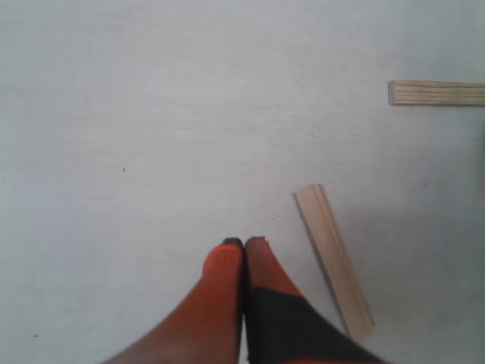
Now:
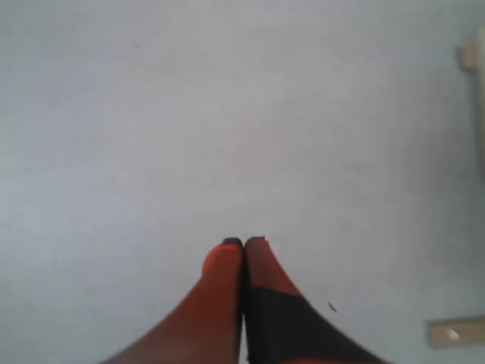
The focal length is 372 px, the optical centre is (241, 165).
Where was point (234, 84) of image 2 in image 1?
[192, 70]
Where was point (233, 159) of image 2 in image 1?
[174, 154]
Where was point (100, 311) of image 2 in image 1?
out of view
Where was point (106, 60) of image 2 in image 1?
out of view
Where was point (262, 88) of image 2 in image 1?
[222, 83]
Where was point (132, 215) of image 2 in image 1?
[23, 199]
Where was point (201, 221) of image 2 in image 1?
[118, 222]
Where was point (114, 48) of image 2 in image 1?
out of view
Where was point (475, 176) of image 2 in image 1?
[402, 219]
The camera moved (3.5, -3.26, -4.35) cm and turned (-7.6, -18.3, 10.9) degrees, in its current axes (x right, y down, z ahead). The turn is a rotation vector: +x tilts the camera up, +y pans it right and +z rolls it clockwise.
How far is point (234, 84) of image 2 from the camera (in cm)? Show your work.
Same point in image 1: (192, 70)
Lens distortion: small
Without the rotation = (192, 70) rotated by (7.6, 18.3, -10.9) degrees = (289, 15)
Parallax in y = 15 − 84 = -69 px
Pixels from centre = 15 − 165 = -150 px
Depth = (focal length × move down − pixels from centre × move ahead) / parallax = (372 × (-3.26) − (-150) × (-4.35)) / (-69) = (-1212.72 − 652.5) / (-69) = -1865.22 / (-69) = 27.0 cm
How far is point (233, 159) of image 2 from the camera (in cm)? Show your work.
Same point in image 1: (174, 154)
Lens distortion: small
Without the rotation = (174, 154) rotated by (7.6, 18.3, -10.9) degrees = (288, 106)
Parallax in x = 288 − 233 = 55 px
Pixels from centre = 288 − 241 = 47 px
Depth = (focal length × move right − pixels from centre × move ahead) / parallax = (372 × 3.5 − 47 × (-4.35)) / 55 = (1302 − (-204.45)) / 55 = 1506.45 / 55 = 27.4 cm
